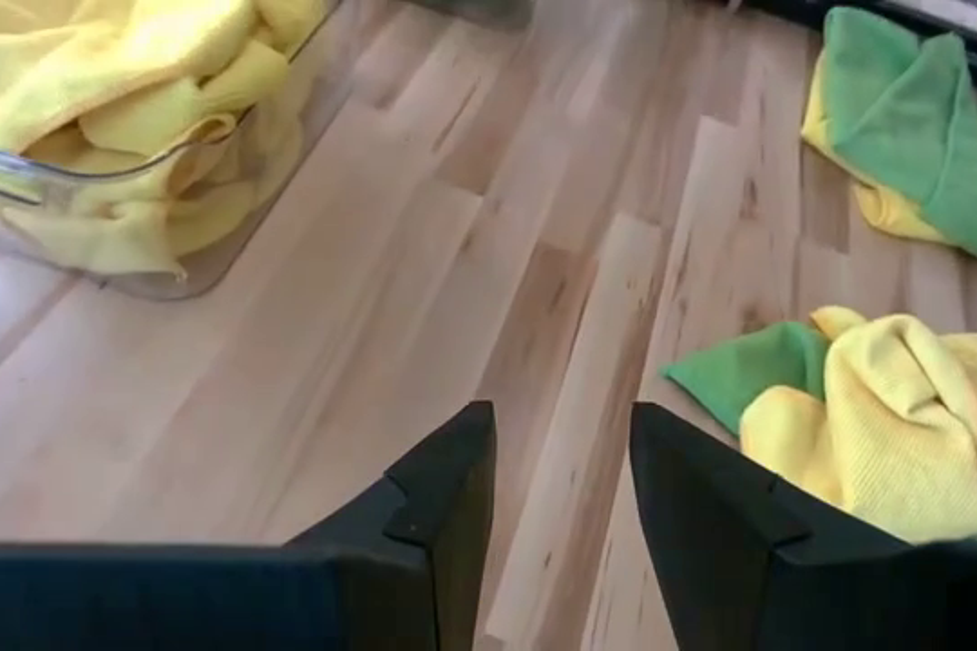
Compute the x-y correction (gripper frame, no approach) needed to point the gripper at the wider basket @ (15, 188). left 230 mm / up 27 mm
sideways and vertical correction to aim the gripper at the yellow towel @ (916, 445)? right 187 mm / down 96 mm
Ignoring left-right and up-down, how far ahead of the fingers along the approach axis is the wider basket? about 162 mm
